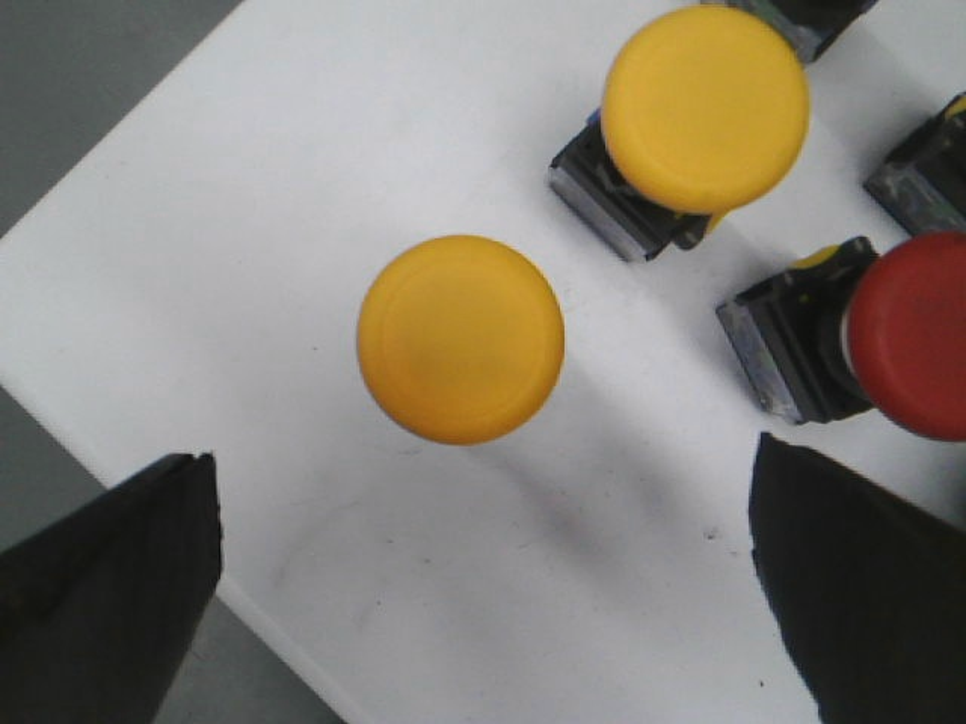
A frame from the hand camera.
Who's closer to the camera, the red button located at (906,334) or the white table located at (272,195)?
the red button
